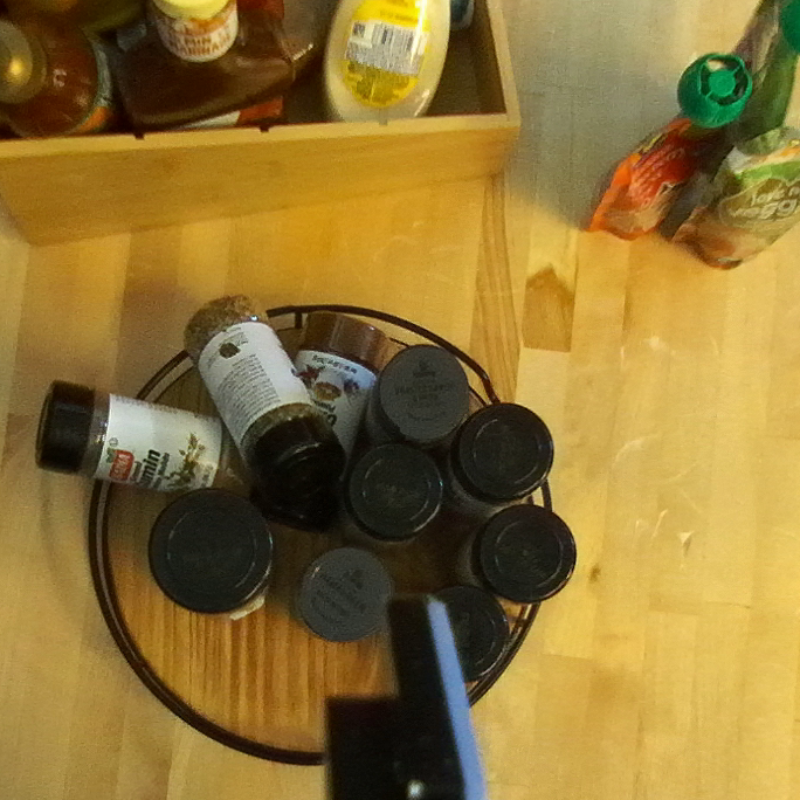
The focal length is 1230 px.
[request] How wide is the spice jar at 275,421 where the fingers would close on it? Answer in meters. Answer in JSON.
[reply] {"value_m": 0.04}
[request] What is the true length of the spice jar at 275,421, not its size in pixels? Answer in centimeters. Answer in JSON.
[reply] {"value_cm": 13}
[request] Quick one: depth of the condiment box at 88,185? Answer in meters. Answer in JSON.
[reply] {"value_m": 0.62}
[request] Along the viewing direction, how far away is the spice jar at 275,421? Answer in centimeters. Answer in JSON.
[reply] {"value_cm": 57}
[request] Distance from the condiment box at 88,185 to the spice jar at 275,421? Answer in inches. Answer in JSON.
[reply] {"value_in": 7}
